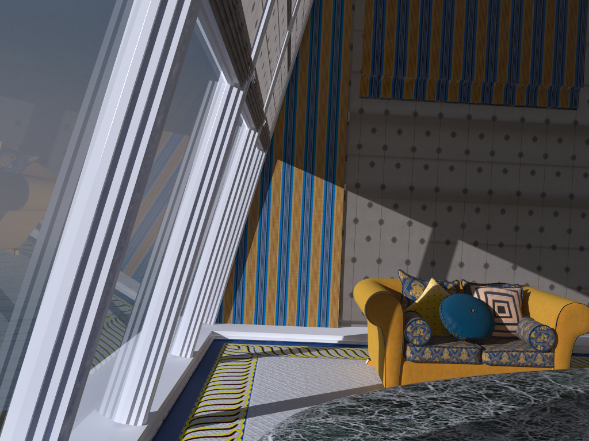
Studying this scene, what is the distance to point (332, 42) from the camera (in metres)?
6.10

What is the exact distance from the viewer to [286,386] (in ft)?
13.7

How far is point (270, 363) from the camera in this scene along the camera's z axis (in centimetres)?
482

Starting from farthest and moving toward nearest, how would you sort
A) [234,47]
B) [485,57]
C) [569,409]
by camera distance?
[485,57], [234,47], [569,409]

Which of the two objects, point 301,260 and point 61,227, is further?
point 61,227

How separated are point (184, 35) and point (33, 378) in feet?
3.79

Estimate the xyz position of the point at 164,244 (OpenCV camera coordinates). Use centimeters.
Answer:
(-594, 80, 2154)

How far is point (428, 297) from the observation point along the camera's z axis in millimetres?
4429

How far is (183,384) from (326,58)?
4.05 metres

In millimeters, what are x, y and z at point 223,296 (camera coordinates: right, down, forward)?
(-982, 848, 6110)

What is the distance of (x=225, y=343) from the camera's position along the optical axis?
18.0 ft

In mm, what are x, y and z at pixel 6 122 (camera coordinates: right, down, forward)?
(-11726, -4052, 19977)

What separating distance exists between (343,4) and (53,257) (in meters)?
18.4

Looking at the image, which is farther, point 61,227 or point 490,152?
point 61,227

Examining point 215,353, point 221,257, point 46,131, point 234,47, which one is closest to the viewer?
point 234,47

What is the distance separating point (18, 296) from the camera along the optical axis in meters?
20.0

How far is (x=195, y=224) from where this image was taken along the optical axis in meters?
3.07

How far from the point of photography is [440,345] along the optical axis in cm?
410

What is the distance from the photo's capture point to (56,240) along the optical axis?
2066 centimetres

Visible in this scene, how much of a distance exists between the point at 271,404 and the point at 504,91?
4.62 m

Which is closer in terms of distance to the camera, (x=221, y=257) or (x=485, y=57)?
(x=221, y=257)

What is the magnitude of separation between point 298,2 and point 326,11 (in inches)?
64.5

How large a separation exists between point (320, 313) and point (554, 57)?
4.14m
